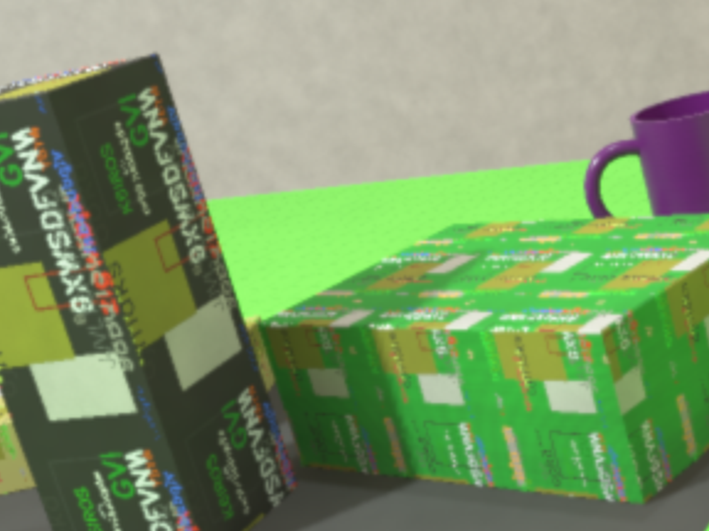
* **depth at the spot at pixel (203, 212):** 63.2 cm
* **the mug at pixel (692, 156) camera distance:** 79.7 cm
* **dist the box at pixel (545, 352) to the mug at pixel (692, 156):** 29.0 cm
* **closer one (the box at pixel (545, 352), the spot at pixel (614, 242)):** the box at pixel (545, 352)
* **the spot at pixel (276, 232)–the spot at pixel (633, 298) distance:** 69.5 cm
* **the spot at pixel (668, 404) distance from the spot at pixel (203, 212):** 21.2 cm
